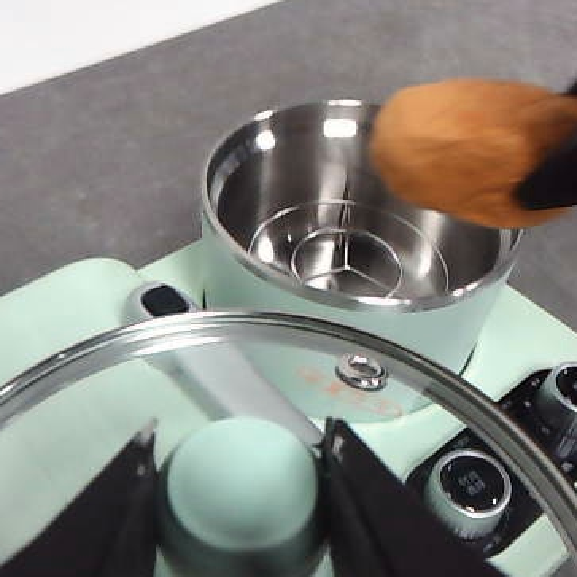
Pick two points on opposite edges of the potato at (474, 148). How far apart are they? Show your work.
Actual span: about 4.8 cm
Opposite edges: (455, 216), (494, 82)
Apparent span = sqrt((494 - 455)^2 + (216 - 82)^2) = 140 px
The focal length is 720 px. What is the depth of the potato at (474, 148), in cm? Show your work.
Depth = focal length * actual span / apparent span = 720 * 4.8 / 140 = 24.7 cm
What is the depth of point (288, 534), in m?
0.111
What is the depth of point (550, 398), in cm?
35.7
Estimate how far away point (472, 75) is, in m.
0.719
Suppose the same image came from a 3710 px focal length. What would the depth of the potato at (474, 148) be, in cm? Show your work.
Depth = focal length * actual span / apparent span = 3710 * 4.8 / 140 = 127.2 cm
